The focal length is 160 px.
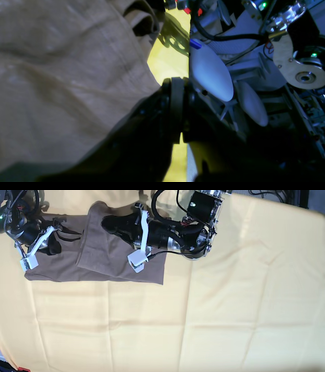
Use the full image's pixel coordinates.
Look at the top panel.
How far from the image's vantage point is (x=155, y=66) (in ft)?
0.767

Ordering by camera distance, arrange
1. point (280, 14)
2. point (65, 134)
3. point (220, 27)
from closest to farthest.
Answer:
point (65, 134), point (280, 14), point (220, 27)

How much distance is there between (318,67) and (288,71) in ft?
0.127

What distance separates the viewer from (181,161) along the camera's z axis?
0.567 ft

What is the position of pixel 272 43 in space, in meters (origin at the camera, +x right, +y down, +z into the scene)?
(0.173, -0.075, 0.235)

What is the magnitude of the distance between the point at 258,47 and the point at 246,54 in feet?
0.348

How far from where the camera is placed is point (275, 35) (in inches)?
8.81

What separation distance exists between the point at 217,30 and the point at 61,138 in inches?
46.48

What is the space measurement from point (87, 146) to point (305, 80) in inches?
12.81

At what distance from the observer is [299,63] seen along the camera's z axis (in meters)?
0.230

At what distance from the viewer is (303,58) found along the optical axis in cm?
22.7

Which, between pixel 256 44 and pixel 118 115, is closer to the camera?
pixel 118 115

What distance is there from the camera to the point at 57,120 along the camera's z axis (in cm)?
11.3

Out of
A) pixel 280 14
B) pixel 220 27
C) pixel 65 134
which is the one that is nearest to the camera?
pixel 65 134

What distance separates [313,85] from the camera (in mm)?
240

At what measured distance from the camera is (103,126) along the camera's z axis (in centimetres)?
13.2

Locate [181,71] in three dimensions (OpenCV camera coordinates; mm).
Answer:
(33, -34, 270)

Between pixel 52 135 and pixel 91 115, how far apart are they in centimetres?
2.8

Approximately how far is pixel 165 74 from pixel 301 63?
21.5 centimetres

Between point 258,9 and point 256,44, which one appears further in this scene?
point 256,44

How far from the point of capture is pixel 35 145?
0.334 feet

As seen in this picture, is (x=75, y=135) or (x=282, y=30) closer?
(x=75, y=135)

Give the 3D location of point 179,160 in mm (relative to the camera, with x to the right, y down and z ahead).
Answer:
(19, 78, 172)
